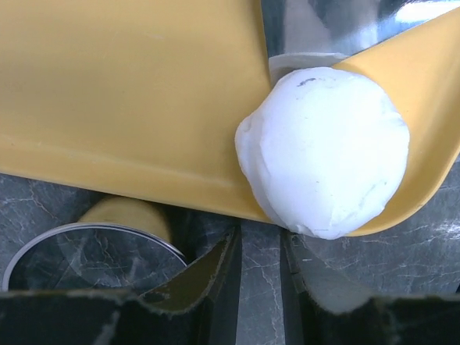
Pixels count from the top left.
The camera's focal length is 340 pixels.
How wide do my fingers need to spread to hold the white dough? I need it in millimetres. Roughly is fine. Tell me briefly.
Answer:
About 56 mm, judging by the image.
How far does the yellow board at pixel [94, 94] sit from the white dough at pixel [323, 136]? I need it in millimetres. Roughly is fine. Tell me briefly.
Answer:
Around 80 mm.
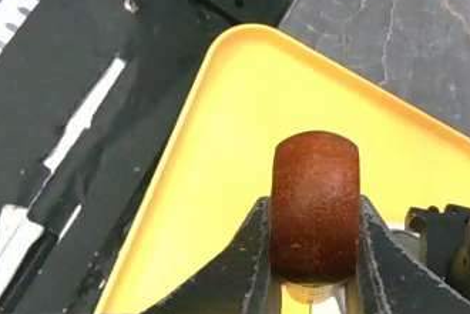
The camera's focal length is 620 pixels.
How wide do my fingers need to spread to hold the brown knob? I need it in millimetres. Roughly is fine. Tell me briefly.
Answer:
About 16 mm, judging by the image.
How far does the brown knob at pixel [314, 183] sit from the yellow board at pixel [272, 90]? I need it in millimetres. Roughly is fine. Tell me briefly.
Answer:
Around 274 mm.
